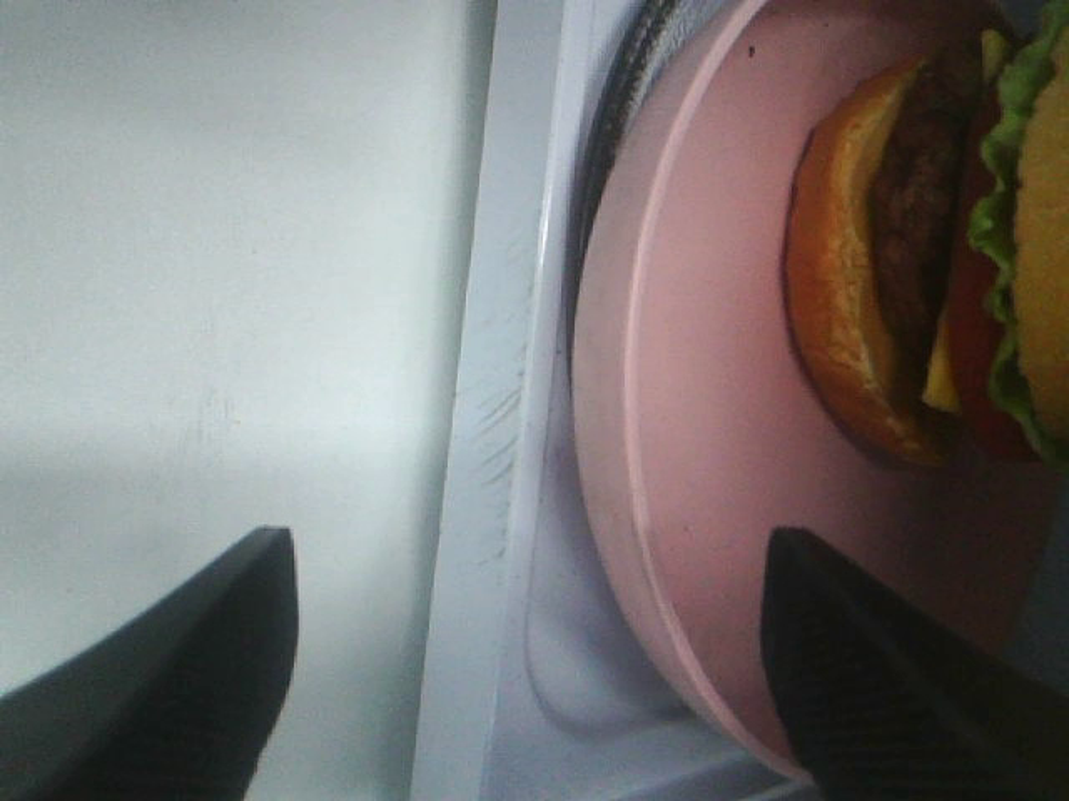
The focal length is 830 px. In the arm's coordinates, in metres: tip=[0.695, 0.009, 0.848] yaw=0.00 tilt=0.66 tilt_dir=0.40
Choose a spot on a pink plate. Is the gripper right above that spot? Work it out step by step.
Pink plate: at (710, 446)
Spot straight below the gripper: (286, 455)
Error right in the picture ≈ 0.092 m
Error up in the picture ≈ 0.000 m
Picture right, in the arm's axes = (cos(yaw), sin(yaw)) = (cos(0.00), sin(0.00)) = (1.000, 0.000)
Picture up, in the arm's axes = (-sin(yaw), cos(yaw)) = (0.000, 1.000)
Move = error right × picture right + error up × picture up = 0.092 × (1.000, 0.000) + 0.000 × (0.000, 1.000) = (0.092, 0.000) m
Goal = tip + move = (0.695, 0.009) + (0.092, 0.000) = (0.787, 0.009) m
Length of the move = √(0.092² + 0.000²) = 0.092 m
Lined up (within 0.02 m)? 0.092 ≥ 0.02, so no
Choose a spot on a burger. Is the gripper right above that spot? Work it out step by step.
Burger: at (926, 251)
Spot straight below the gripper: (286, 455)
Error right in the picture ≈ 0.117 m
Error up in the picture ≈ 0.049 m
Picture right, in the arm's axes = (cos(yaw), sin(yaw)) = (cos(0.00), sin(0.00)) = (1.000, 0.000)
Picture up, in the arm's axes = (-sin(yaw), cos(yaw)) = (0.000, 1.000)
Move = error right × picture right + error up × picture up = 0.117 × (1.000, 0.000) + 0.049 × (0.000, 1.000) = (0.117, 0.049) m
Goal = tip + move = (0.695, 0.009) + (0.117, 0.049) = (0.812, 0.058) m
Length of the move = √(0.117² + 0.049²) = 0.127 m
Lined up (within 0.02 m)? 0.127 ≥ 0.02, so no
